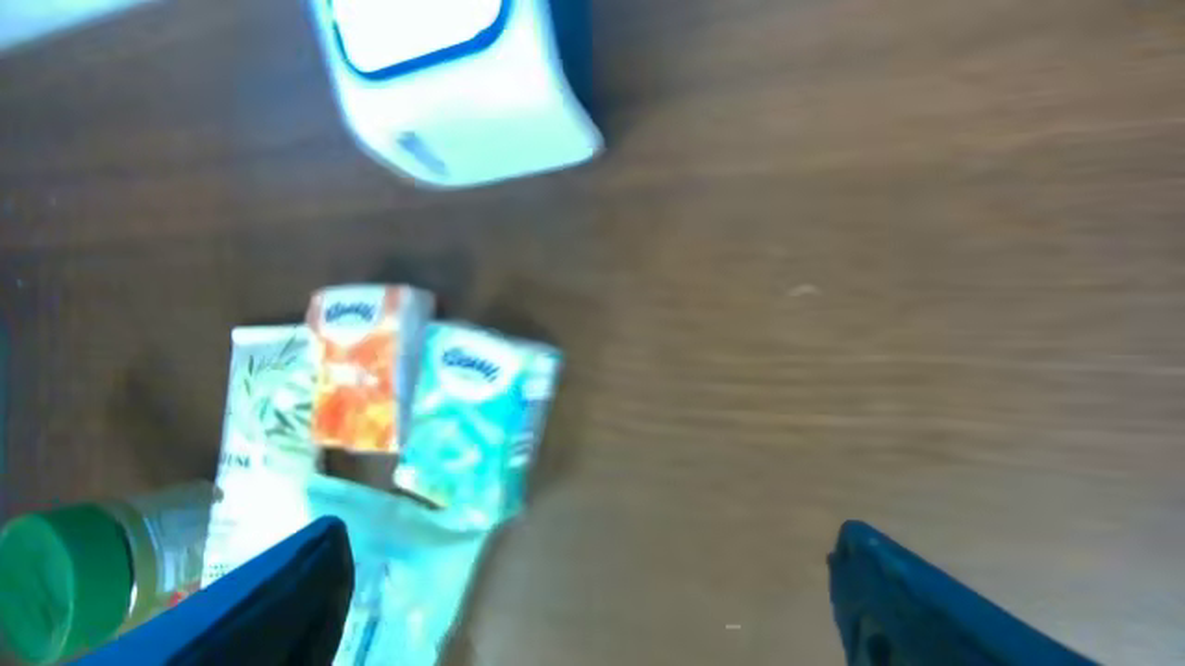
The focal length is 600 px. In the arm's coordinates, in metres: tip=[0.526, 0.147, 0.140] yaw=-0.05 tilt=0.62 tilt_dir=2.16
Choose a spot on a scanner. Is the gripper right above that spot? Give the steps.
Scanner: pixel (460, 84)
Where the gripper would land: (737, 442)
Offset right in the image ≈ -0.083 m
Offset up in the image ≈ 0.127 m
Image right, in the arm's axes = (cos(yaw), sin(yaw)) = (cos(-0.05), sin(-0.05)) = (0.999, -0.050)
Image up, in the arm's axes = (-sin(yaw), cos(yaw)) = (0.050, 0.999)
Move = offset right × image right + offset up × image up = -0.083 × (0.999, -0.050) + 0.127 × (0.050, 0.999) = (-0.077, 0.131) m
Target = tip + move = (0.526, 0.147) + (-0.077, 0.131) = (0.449, 0.278) m
Length of the move = √((-0.077)² + 0.131²) = 0.152 m
Lined up (within 0.02 m)? 0.152 ≥ 0.02, so no
